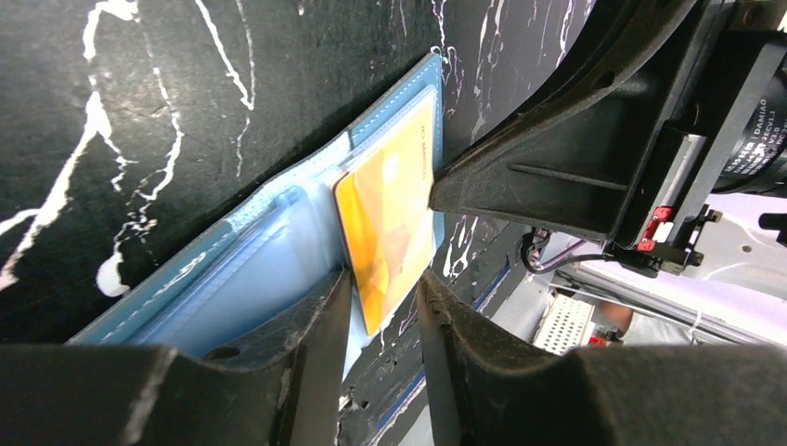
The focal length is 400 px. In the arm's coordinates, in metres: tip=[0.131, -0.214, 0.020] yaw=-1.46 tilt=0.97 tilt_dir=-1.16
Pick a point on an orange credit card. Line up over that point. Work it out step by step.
Orange credit card: pixel (386, 216)
Spot straight below the gripper: (370, 270)
Error right in the image ≈ 0.011 m
Error up in the image ≈ 0.019 m
Image right, in the arm's axes = (cos(yaw), sin(yaw)) = (cos(-1.46), sin(-1.46)) = (0.111, -0.994)
Image up, in the arm's axes = (-sin(yaw), cos(yaw)) = (0.994, 0.111)
Move = error right × image right + error up × image up = 0.011 × (0.111, -0.994) + 0.019 × (0.994, 0.111) = (0.020, -0.009) m
New position = tip + move = (0.131, -0.214) + (0.020, -0.009) = (0.151, -0.223) m
Distance to move = √(0.020² + (-0.009)²) = 0.022 m
Lined up to begin with (within 0.02 m)? 0.022 ≥ 0.02, so no
